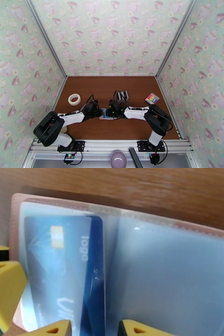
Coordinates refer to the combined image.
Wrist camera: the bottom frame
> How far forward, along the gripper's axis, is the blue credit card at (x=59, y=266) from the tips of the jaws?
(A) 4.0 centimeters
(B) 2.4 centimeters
B
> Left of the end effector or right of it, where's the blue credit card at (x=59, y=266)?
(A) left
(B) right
A
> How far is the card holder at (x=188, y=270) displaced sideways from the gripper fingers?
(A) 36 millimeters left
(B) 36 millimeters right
B
